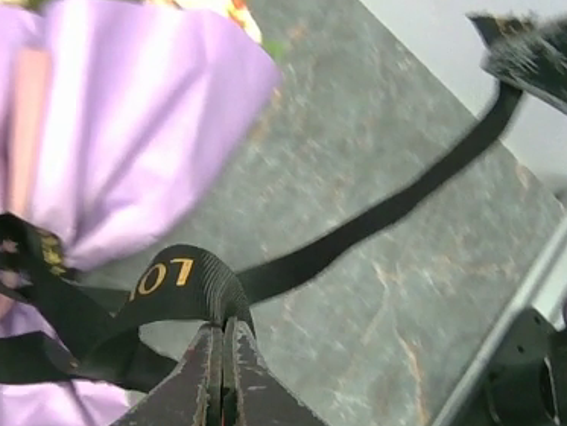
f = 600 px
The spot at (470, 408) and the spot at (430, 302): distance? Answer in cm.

9.6 cm.

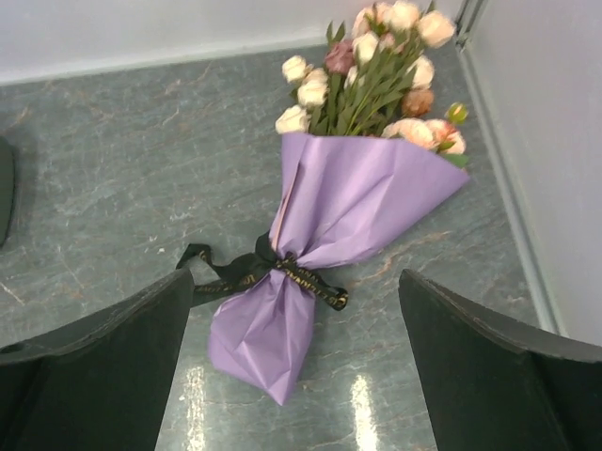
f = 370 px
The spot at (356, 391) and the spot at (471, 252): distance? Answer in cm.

24.1 cm.

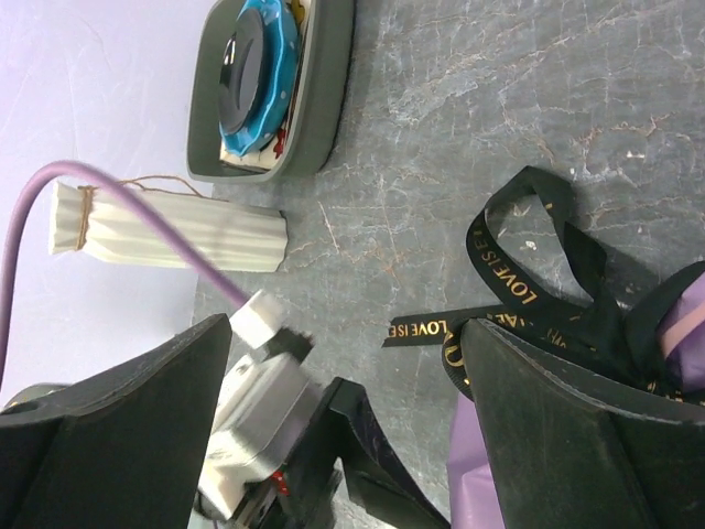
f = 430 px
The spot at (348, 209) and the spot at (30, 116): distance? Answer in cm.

54.2 cm.

